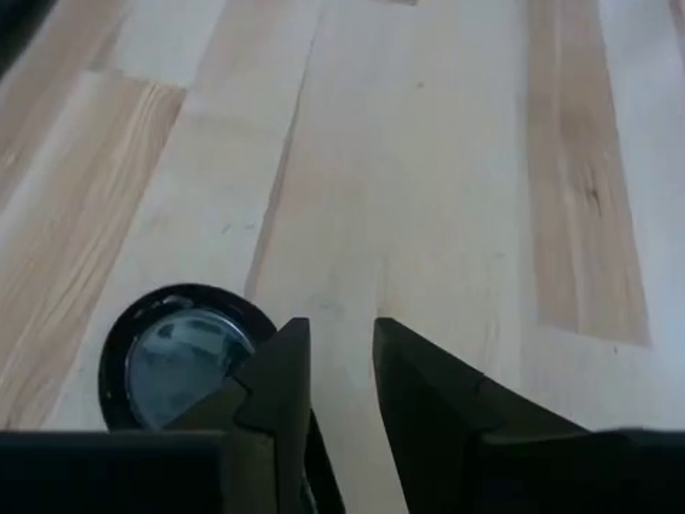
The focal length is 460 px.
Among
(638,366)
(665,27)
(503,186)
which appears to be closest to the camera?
(638,366)

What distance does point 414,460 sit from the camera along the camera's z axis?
0.081m

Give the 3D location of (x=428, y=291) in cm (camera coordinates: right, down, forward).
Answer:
(2.8, 1.2, 15.6)

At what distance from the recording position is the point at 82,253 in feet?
0.477

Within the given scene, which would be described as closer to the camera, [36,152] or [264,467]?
[264,467]

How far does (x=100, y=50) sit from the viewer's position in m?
0.189

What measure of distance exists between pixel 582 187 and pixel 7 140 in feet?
0.722

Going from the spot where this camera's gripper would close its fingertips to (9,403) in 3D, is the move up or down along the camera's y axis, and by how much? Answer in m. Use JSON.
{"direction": "down", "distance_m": 0.021}

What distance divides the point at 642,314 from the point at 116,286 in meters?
0.175

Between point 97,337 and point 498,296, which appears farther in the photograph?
point 498,296

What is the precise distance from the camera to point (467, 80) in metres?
0.207

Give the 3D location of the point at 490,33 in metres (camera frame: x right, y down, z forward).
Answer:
(0.069, -0.106, 0.225)

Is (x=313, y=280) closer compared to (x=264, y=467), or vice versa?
(x=264, y=467)

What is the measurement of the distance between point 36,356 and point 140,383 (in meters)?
0.035

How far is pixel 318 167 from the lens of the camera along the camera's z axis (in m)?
0.175

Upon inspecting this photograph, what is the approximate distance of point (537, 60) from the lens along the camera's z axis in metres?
0.220

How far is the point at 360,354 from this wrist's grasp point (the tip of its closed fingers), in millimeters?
35

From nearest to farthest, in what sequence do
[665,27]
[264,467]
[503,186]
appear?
[264,467] < [503,186] < [665,27]

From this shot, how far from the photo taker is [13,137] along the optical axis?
163 millimetres

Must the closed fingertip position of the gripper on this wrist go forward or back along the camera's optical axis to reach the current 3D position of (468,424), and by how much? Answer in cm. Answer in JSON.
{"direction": "back", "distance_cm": 4.8}

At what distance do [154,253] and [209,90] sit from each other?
77 mm

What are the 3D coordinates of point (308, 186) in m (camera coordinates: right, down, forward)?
(-0.013, -0.026, 0.170)

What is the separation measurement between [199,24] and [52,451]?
0.213 m

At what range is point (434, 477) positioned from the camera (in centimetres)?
7.2

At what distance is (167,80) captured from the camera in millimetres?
186

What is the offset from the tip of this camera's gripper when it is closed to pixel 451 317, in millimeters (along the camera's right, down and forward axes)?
(35, 0, 43)

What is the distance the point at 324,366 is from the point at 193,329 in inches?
1.61
